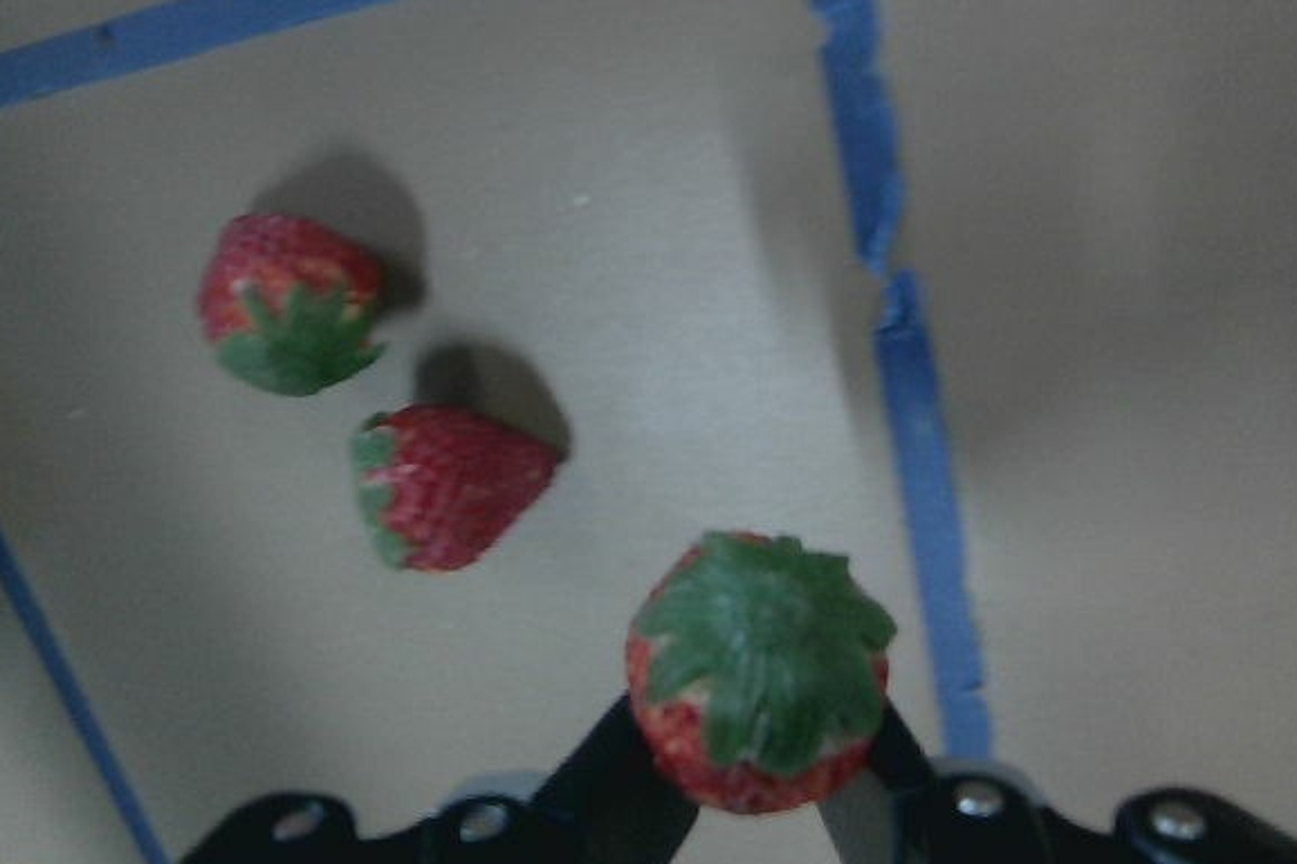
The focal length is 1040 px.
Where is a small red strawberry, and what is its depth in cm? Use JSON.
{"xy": [447, 476], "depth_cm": 18.5}
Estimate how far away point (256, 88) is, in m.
0.193
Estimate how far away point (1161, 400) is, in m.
0.166
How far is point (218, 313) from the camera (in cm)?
17.8
